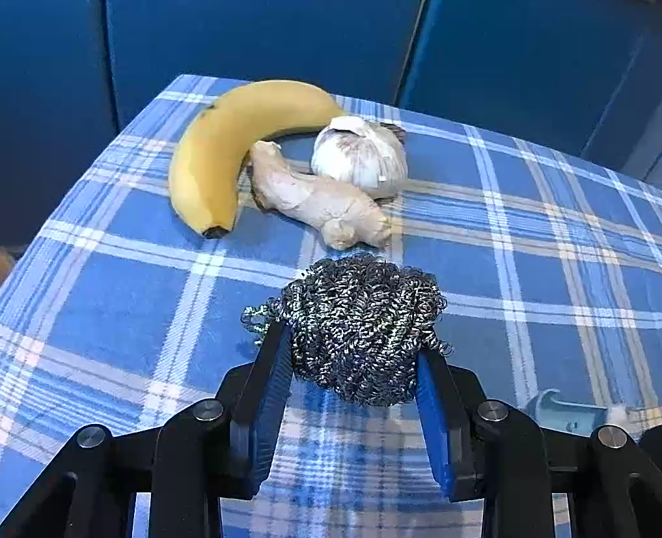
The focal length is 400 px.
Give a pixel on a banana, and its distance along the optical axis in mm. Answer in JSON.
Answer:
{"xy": [228, 137], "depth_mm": 199}

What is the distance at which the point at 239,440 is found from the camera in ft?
0.243

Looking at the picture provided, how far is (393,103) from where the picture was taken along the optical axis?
0.513 metres

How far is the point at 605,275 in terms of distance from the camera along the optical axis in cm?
21.4

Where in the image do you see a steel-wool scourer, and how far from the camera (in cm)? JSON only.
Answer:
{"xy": [364, 325], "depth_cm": 11.1}

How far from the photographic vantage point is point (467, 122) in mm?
570

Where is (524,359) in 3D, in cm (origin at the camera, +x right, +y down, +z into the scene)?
(9.2, 4.5, 17.3)

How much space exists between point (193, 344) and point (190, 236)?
0.059 meters

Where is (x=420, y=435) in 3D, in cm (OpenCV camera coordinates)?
(3.4, 6.6, 14.5)

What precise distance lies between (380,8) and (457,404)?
460 millimetres

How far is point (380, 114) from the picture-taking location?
28.8cm

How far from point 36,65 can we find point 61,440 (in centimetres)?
43.7

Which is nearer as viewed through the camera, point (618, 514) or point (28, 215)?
point (618, 514)

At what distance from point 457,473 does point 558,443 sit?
0.082 ft

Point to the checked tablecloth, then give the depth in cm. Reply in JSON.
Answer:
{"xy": [560, 273], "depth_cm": 21.0}

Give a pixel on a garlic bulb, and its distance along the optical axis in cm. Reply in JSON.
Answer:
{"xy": [361, 159], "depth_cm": 20.4}

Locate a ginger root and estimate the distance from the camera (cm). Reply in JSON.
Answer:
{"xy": [319, 202], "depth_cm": 19.2}

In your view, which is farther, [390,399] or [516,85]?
[516,85]

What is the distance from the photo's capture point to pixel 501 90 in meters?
0.532

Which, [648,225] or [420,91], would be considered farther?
[420,91]

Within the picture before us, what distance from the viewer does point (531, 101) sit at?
1.843 ft

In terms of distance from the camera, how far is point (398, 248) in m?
0.205
